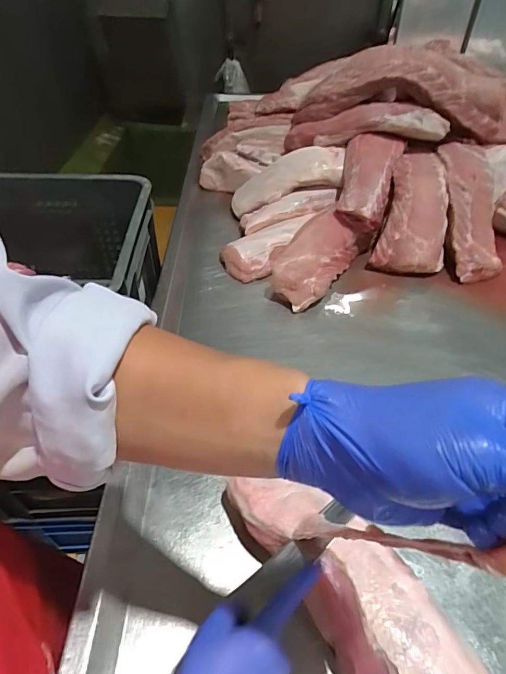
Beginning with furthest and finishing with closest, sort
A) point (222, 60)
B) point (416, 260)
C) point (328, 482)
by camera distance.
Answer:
point (222, 60) > point (416, 260) > point (328, 482)

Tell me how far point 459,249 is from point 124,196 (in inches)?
27.82

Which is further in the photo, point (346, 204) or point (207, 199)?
point (207, 199)

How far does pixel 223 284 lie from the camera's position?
2.787 ft

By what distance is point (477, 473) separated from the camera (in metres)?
0.167

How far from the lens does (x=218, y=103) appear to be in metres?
1.704

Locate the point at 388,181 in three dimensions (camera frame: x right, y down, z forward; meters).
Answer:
(0.295, -0.340, 0.909)

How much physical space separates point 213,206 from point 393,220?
1.581 ft

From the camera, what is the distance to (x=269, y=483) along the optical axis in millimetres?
483

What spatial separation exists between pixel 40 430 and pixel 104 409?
0.148 feet

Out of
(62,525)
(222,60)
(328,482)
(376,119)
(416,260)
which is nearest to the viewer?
(328,482)

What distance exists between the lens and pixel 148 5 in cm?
179.4

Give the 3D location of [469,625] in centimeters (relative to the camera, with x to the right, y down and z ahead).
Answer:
(23.2, 30.9, 44.6)

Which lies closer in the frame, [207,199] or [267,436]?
[267,436]

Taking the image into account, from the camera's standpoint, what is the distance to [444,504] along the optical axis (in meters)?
0.179

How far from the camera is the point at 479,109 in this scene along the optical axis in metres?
0.998

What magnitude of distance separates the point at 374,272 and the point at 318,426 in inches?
30.53

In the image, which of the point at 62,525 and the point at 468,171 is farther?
the point at 62,525

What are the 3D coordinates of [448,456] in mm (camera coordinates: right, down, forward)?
(81, 49, 172)

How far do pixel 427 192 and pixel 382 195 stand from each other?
0.303 feet

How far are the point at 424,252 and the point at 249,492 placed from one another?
64.5 cm

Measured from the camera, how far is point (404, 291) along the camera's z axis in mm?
879

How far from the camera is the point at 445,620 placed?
1.287 ft
